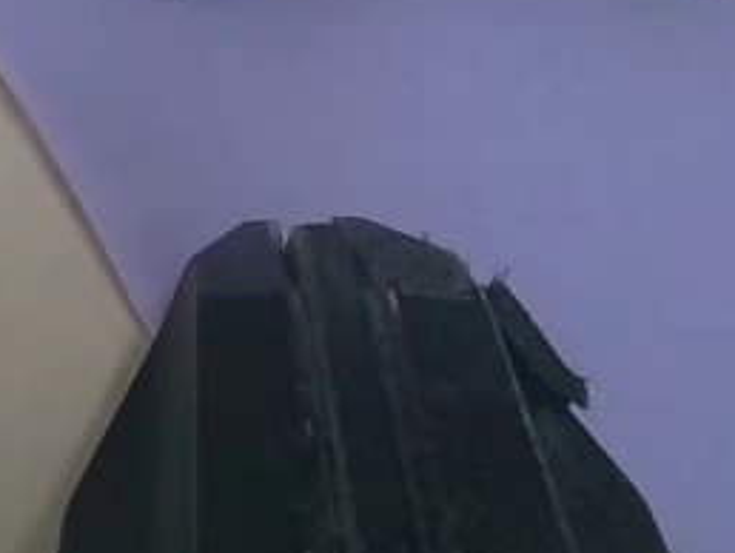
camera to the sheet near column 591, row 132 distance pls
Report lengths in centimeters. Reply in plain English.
The distance from the camera to the sheet near column 591, row 132 is 11.9 centimeters.
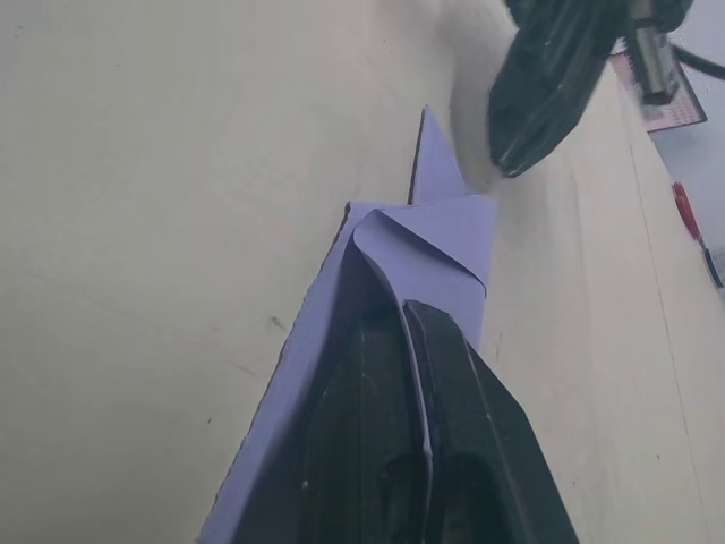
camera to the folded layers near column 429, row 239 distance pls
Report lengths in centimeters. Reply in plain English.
The distance from the camera to the folded layers near column 429, row 239 is 11.8 centimeters.
